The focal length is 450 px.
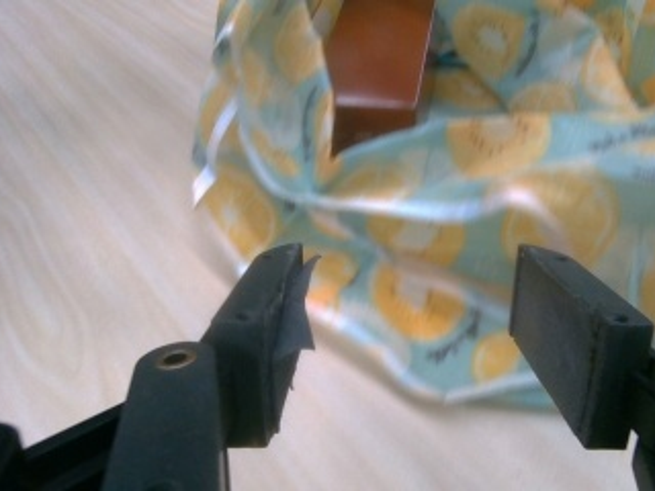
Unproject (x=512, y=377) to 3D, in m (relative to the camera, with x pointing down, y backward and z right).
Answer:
(0.052, -0.168, 0.073)

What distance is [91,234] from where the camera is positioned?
0.26 m

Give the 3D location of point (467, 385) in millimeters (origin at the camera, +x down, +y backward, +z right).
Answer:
(56, -172, 56)

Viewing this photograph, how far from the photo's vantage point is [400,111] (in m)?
0.21

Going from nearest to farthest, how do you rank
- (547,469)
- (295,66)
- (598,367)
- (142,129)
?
(598,367)
(547,469)
(295,66)
(142,129)

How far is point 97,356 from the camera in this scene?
0.22 meters

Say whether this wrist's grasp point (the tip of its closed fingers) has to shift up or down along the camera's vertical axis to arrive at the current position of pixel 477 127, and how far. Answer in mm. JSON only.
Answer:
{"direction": "up", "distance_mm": 54}

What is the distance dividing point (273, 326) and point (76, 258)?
217 millimetres

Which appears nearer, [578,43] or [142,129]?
[578,43]

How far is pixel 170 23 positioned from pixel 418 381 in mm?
349

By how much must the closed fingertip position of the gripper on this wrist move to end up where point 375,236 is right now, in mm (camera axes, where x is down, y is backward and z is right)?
(-10, -85, 2)

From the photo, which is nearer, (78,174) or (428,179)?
(428,179)

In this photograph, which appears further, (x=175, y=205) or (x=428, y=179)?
(x=175, y=205)

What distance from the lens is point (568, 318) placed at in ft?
0.25

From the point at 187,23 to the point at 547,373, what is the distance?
386 millimetres

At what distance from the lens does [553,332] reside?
0.08m

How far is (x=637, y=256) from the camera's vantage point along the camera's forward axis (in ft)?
0.51

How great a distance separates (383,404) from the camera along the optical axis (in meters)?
0.18

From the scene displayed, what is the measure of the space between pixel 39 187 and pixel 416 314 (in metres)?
0.24

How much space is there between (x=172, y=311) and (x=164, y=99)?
0.558ft

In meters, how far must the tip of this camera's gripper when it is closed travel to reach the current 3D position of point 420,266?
0.08

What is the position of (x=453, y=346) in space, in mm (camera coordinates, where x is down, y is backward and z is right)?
(42, -181, 53)

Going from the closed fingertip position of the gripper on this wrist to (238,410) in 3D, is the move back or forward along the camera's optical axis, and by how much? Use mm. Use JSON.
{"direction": "back", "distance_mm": 38}

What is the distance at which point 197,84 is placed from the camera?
0.32 meters

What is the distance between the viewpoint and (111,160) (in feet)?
0.96

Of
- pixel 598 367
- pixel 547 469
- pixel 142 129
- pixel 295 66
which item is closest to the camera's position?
pixel 598 367

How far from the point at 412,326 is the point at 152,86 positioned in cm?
26.1
